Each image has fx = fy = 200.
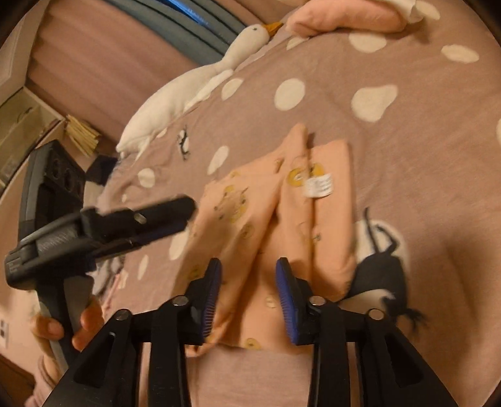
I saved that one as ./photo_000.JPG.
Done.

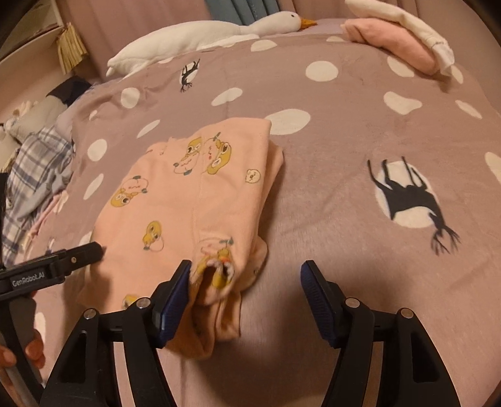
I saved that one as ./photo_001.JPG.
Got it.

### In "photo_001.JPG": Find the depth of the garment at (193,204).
14.9 cm

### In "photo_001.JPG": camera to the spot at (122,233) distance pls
15.4 cm

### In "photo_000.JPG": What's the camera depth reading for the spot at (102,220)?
8.8 cm

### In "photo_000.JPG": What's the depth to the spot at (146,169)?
57.9 cm

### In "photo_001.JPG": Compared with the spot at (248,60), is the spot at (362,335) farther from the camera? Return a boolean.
False

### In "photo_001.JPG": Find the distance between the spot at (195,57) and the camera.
41.9 cm

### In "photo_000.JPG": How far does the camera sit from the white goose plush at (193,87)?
59.5 cm

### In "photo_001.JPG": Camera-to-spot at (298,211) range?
13.9 cm

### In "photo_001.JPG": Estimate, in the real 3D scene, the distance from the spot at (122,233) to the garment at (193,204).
7.7 cm

